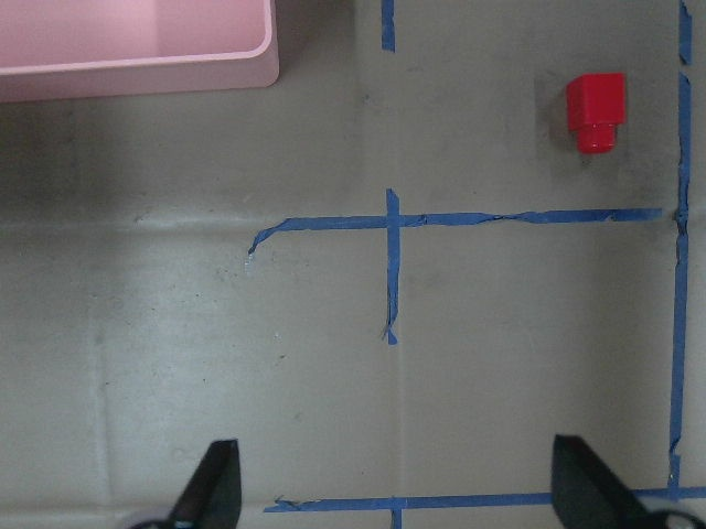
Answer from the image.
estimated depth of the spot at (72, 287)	41.8 cm
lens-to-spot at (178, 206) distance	41.3 cm
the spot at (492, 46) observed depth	40.6 cm
